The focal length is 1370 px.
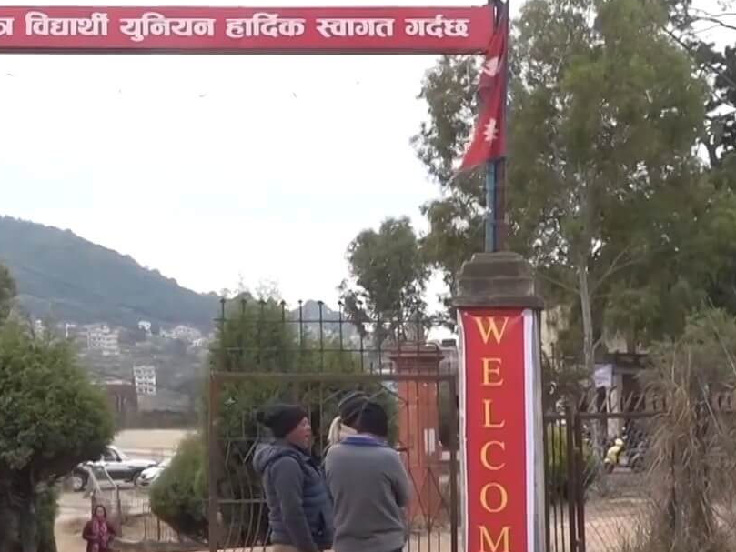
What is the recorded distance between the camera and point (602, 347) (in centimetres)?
3386

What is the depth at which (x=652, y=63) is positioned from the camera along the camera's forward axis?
28.6 metres

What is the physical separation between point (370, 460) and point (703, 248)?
926 inches

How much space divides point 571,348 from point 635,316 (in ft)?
10.4

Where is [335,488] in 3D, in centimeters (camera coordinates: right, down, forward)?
(-19, 117, 763)

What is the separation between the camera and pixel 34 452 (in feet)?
60.0

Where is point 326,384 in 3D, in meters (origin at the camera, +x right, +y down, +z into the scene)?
(-0.37, 0.95, 12.11)

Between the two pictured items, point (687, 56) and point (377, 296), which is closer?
point (687, 56)

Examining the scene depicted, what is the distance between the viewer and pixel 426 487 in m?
14.5

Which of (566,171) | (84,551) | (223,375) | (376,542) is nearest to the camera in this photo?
(376,542)

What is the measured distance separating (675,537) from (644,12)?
20.7 m

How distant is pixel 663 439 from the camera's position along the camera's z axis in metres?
10.2

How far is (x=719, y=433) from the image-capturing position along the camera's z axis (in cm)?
1001

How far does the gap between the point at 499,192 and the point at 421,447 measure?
3.97 meters

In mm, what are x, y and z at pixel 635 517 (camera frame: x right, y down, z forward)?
(1899, 1737, 10212)

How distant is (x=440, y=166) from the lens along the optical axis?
31446 millimetres

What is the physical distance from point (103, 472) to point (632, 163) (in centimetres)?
2186

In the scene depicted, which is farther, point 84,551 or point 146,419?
point 146,419

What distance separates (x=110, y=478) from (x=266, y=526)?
103 ft

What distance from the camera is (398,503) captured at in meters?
7.61

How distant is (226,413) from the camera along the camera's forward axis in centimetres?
1903

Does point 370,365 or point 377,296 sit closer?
point 370,365

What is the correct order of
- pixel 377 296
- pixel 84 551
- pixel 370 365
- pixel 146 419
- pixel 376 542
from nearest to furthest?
pixel 376 542
pixel 370 365
pixel 84 551
pixel 377 296
pixel 146 419
